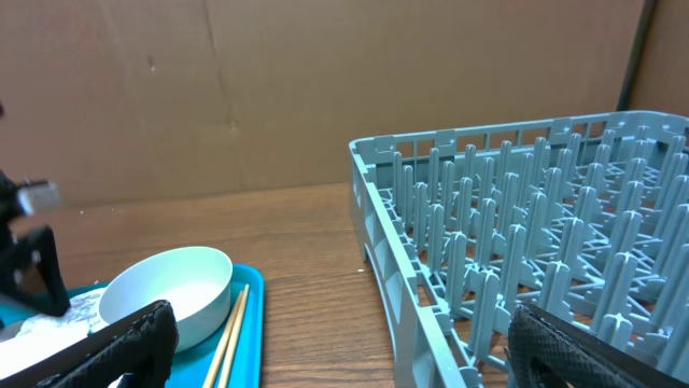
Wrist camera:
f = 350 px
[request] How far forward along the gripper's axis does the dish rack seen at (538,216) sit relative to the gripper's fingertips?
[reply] about 23.4 centimetres
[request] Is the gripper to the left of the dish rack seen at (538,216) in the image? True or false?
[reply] true
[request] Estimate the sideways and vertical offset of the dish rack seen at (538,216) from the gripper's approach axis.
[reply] 19.5 centimetres right / 9.3 centimetres down
